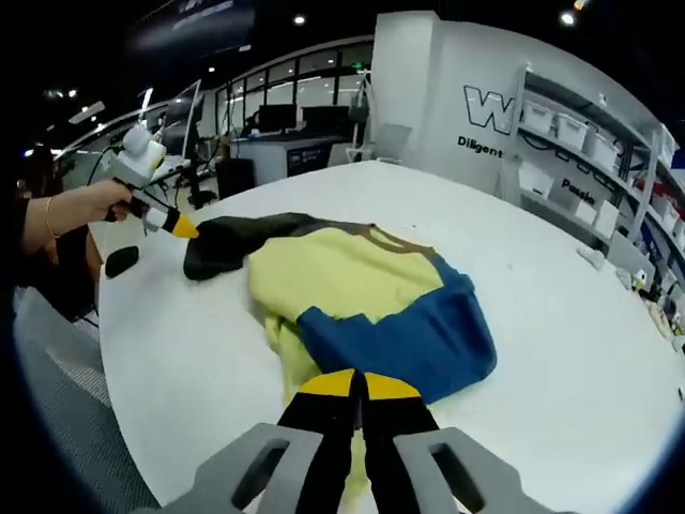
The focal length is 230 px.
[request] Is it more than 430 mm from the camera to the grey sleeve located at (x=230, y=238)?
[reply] No.
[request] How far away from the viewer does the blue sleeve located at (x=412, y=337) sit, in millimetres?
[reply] Roughly 222 mm.
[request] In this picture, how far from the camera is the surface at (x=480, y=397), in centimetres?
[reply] Roughly 17.8 cm.
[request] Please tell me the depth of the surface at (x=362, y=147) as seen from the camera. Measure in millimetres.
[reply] Roughly 2274 mm.
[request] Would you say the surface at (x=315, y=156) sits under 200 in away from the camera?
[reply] Yes.
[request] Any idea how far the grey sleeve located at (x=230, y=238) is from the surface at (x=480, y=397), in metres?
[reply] Roughly 0.395 m.
